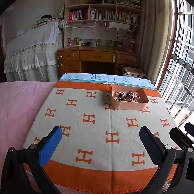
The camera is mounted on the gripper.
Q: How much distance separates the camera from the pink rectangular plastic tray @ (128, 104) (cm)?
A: 36.7
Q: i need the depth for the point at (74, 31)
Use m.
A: 1.342
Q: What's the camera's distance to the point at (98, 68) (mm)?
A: 1509
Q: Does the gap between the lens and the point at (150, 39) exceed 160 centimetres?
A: no
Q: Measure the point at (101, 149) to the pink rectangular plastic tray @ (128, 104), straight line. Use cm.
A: 21.3
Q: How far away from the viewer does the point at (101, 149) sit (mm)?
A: 253
